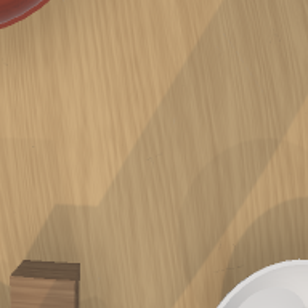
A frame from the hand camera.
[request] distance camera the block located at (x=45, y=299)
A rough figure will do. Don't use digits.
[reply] Nineteen centimetres.
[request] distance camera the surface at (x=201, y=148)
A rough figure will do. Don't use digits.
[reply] Twenty-three centimetres.
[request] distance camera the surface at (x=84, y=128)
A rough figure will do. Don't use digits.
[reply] Twenty-three centimetres.
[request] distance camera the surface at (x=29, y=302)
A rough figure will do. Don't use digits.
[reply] Nineteen centimetres.
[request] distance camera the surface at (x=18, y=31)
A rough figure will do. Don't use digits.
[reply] Twenty-two centimetres.
